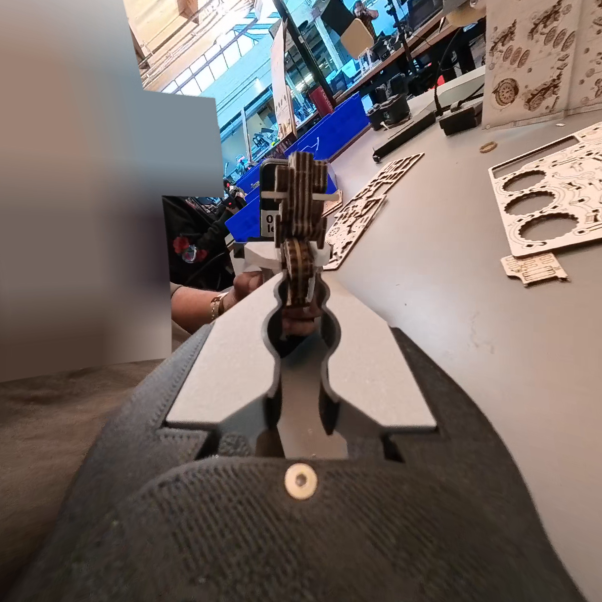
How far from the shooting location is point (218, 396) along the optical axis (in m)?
0.070

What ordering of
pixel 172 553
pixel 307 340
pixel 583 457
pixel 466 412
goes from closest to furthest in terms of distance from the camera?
pixel 172 553 → pixel 466 412 → pixel 583 457 → pixel 307 340

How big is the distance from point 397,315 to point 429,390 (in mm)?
178

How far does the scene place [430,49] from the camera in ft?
5.963

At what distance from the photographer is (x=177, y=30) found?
475.9cm

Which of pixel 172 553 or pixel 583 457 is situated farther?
pixel 583 457

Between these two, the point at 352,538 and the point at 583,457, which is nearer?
the point at 352,538

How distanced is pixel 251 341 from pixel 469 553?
6.7 cm

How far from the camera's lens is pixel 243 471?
52mm

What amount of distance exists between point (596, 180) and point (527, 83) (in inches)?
7.16

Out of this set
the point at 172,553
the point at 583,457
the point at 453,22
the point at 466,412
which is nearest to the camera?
the point at 172,553

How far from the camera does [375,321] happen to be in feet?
0.316

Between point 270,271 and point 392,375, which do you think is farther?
point 270,271

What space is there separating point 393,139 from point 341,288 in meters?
0.591

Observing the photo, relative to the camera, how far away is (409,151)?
0.514m

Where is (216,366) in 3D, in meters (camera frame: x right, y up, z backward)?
(-0.025, -0.019, -0.079)

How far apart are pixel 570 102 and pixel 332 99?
1.660m

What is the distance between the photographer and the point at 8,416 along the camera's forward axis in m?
0.151

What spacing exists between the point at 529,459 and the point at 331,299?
0.123m

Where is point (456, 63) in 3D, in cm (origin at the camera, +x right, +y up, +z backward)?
(120.9, 184.8, -203.3)

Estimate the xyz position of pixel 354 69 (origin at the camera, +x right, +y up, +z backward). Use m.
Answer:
(0.851, 3.639, -4.129)

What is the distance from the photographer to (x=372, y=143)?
0.742 m

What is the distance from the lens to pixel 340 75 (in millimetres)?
4163
